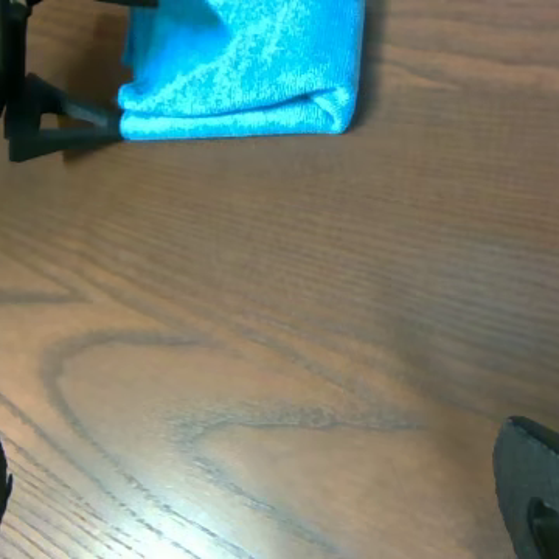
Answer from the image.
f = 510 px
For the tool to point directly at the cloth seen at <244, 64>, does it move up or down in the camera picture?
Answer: up
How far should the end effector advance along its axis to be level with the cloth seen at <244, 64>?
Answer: about 239 mm
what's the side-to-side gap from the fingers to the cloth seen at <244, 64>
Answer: right 2 mm
